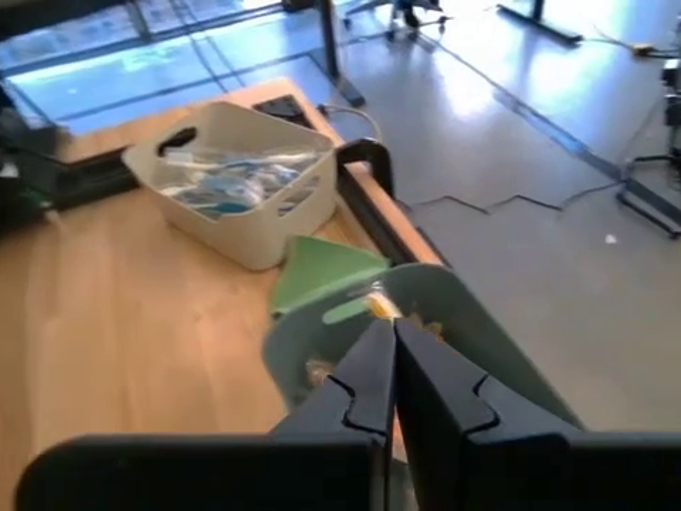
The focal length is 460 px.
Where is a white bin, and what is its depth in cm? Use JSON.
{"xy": [247, 234], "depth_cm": 41.1}
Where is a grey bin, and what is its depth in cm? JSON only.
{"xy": [423, 286], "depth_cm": 32.8}
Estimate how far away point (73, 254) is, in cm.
49.0
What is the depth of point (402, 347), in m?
0.087
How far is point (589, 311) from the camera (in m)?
1.380
